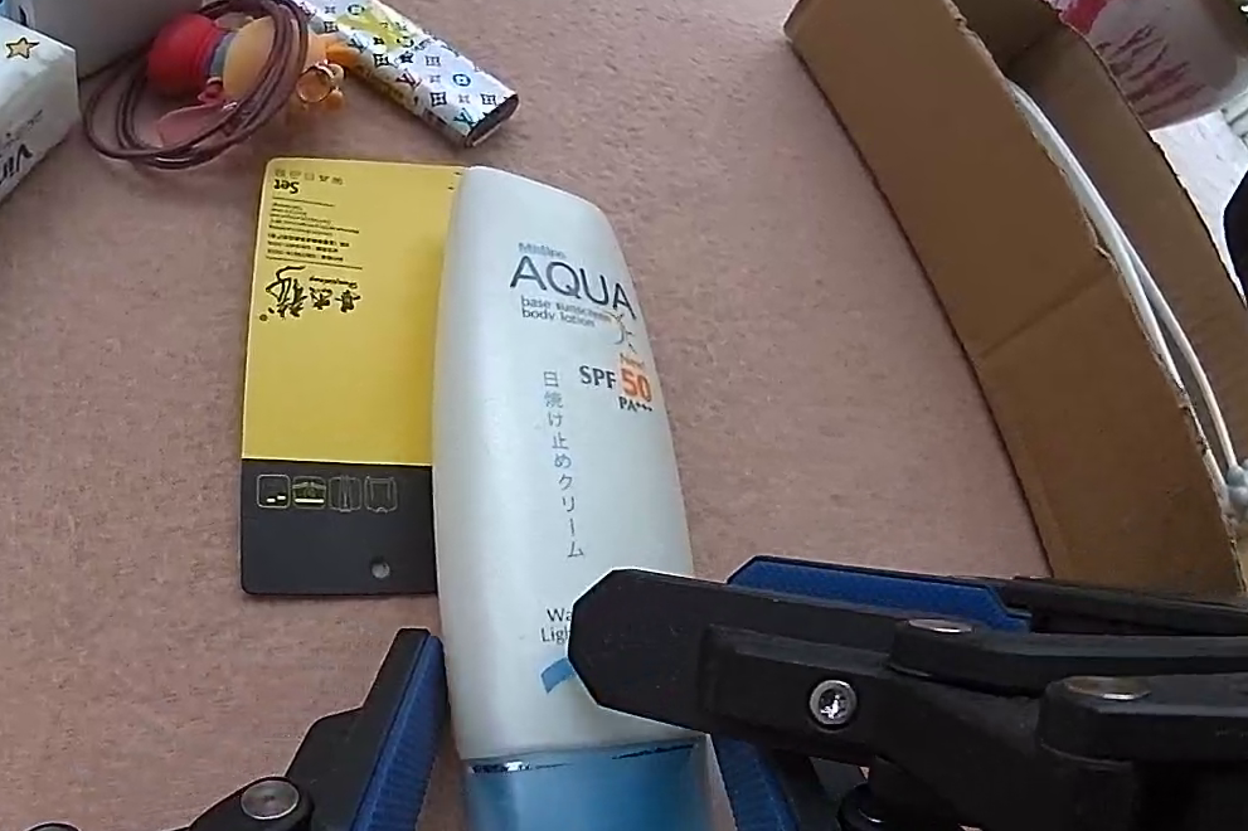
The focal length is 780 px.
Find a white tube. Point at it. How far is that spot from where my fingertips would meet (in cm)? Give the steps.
Where the fingertips would meet: at (575, 649), depth ≈ 13.1 cm
White tube: at (554, 466), depth ≈ 12.3 cm
Ahead = object depth − fingertip depth = 12.3 − 13.1 = -0.8 cm
Right of the fingertips ≈ -0.3 cm
Down from the fingertips ≈ -3.2 cm
Total distance = √(ahead² + right² + down²) = √((-0.8)² + (-0.3)² + (-3.2)²) = 3.3 cm
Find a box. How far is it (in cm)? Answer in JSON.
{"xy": [911, 34], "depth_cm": 20.9}
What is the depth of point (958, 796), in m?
0.059
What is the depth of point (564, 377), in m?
0.131
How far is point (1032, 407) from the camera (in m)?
0.205
